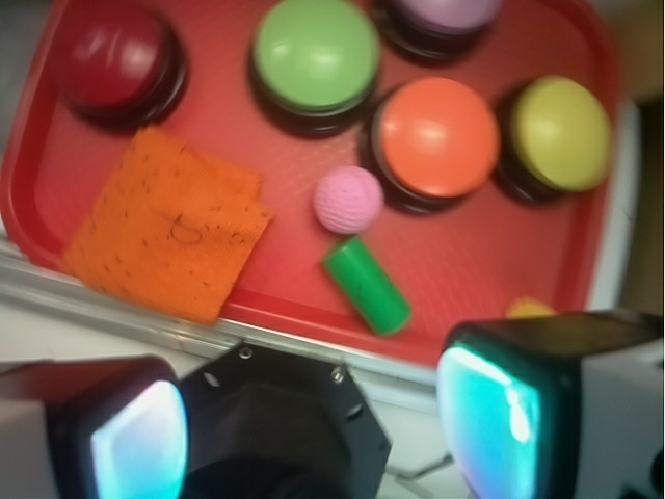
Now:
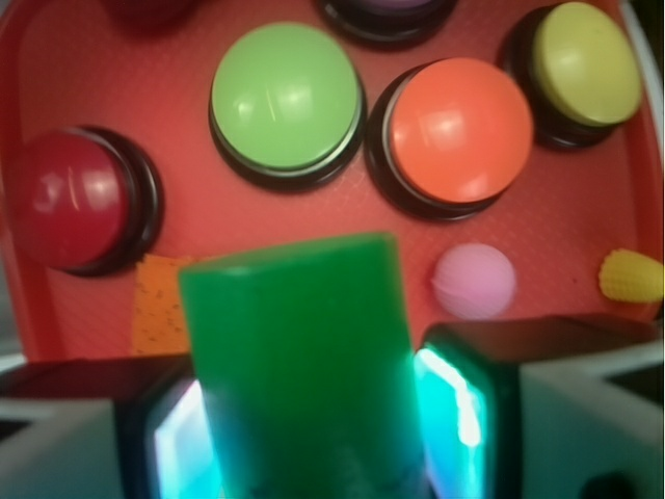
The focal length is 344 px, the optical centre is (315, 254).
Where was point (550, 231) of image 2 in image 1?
[481, 259]
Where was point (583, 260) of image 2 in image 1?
[499, 295]
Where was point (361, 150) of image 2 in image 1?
[358, 126]
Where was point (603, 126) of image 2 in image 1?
[557, 189]
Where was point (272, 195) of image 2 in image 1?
[271, 132]
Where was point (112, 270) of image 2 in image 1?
[111, 133]
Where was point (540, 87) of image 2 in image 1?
[514, 136]
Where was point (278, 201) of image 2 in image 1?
[275, 138]
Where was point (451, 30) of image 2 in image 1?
[466, 69]
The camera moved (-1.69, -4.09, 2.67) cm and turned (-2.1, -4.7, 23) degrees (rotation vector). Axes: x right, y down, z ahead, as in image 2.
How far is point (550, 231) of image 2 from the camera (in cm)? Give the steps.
Match in image 1: (481, 259)
Lens distortion: too large to triangulate
Estimated depth ≈ 20.3 cm
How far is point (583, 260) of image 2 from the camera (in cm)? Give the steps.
Match in image 1: (499, 295)
Lens distortion: too large to triangulate
Estimated depth ≈ 20.6 cm
